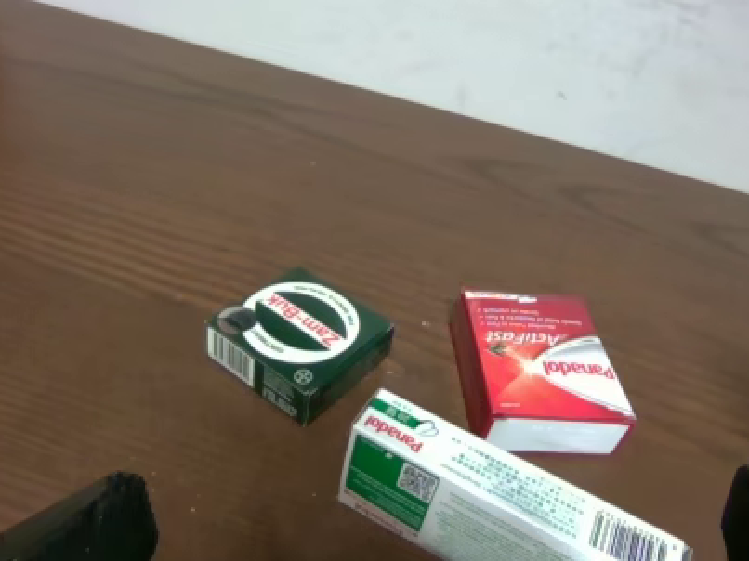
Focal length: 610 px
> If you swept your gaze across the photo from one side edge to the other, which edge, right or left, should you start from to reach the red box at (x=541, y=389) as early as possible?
right
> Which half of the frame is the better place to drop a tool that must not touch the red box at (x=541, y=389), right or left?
left
